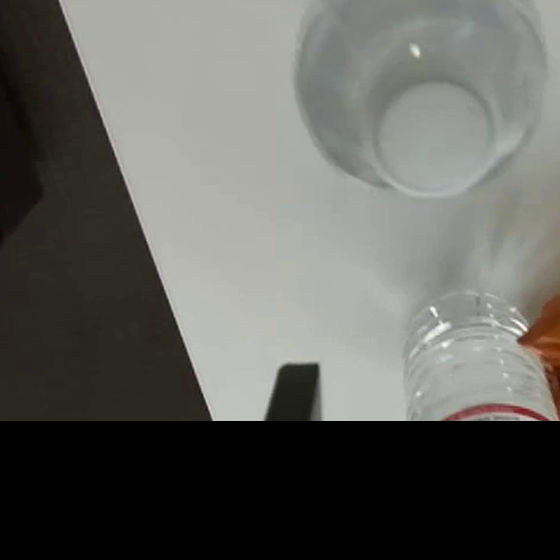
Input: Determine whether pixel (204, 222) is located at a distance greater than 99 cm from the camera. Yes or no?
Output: No
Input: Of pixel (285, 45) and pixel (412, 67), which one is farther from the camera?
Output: Of pixel (412, 67) and pixel (285, 45), the more distant from the viewpoint is pixel (285, 45).
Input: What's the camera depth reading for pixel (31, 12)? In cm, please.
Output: In camera coordinates, pixel (31, 12) has a depth of 117.2 cm.
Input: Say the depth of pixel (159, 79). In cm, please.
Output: The depth at pixel (159, 79) is 37.5 cm.
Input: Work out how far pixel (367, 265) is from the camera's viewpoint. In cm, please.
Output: Pixel (367, 265) is at a depth of 40.1 cm.
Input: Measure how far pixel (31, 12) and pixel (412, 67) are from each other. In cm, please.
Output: The vector from pixel (31, 12) to pixel (412, 67) has a length of 108.0 cm.
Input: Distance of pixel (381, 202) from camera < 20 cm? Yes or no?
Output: No
